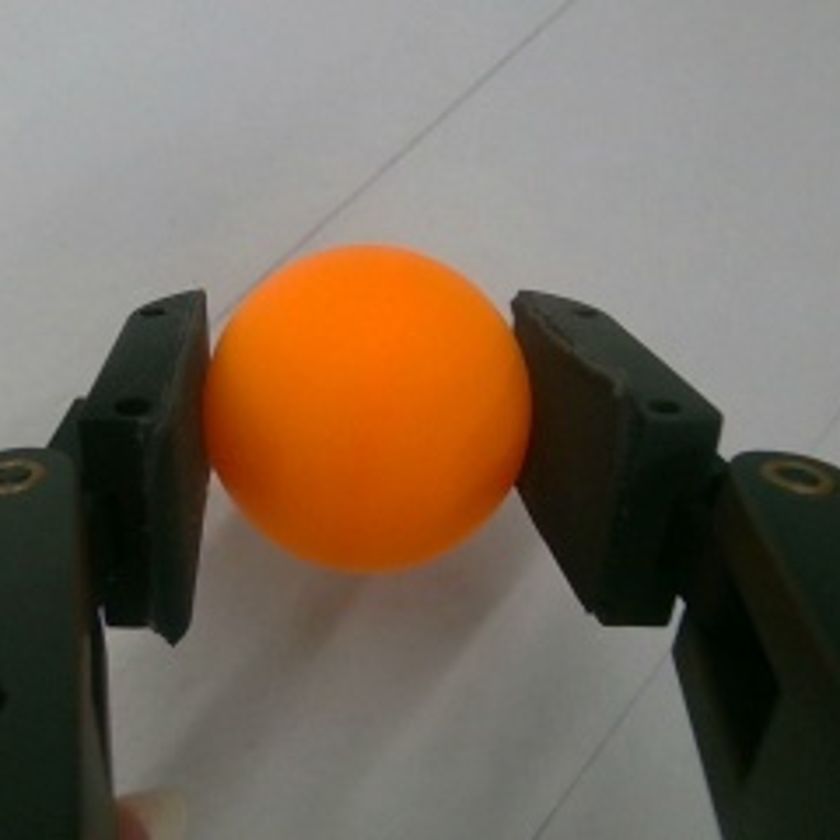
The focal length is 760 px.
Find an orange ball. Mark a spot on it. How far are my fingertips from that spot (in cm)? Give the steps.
Where the fingertips would meet: at (344, 387), depth: about 10.8 cm
Orange ball: at (365, 393), depth: about 8.6 cm
Ahead = object depth - fingertip depth = 8.6 - 10.8 = -2.2 cm
Right of the fingertips: about 0.2 cm
Down from the fingertips: about 0.2 cm
Total distance = sqrt(ahead^2 + right^2 + down^2) = sqrt((-2.2)^2 + 0.2^2 + 0.2^2) = 2.2 cm
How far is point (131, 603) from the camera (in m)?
0.087
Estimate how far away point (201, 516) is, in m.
0.098
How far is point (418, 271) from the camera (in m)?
0.092
